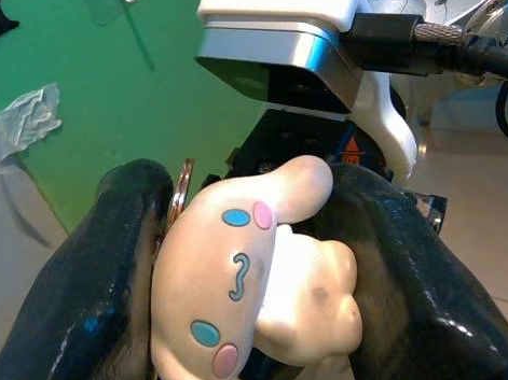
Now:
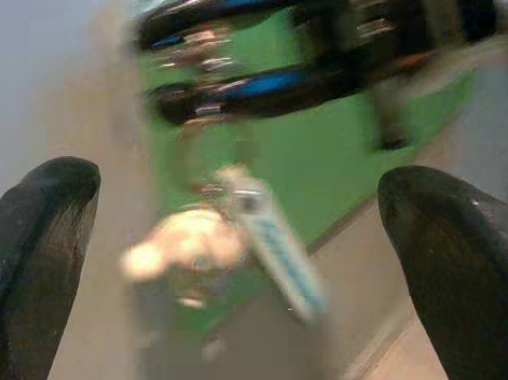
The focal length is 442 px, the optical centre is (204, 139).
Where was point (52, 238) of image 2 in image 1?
on the gripper
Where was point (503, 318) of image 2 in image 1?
on the gripper
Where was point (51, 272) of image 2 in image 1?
on the gripper
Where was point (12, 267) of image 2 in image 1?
on the gripper
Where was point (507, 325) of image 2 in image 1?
on the gripper
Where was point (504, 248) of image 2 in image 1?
on the gripper
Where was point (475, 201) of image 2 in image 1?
on the gripper
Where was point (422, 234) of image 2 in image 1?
on the gripper
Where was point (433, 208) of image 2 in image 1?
on the gripper
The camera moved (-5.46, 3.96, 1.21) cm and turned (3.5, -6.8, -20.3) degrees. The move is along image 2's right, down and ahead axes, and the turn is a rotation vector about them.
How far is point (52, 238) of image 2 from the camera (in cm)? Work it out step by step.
Match in image 1: it moves with the camera, so can't triangulate
Depth ≈ 7.3 cm
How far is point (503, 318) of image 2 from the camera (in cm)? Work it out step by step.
Match in image 1: it moves with the camera, so can't triangulate
Depth ≈ 6.3 cm
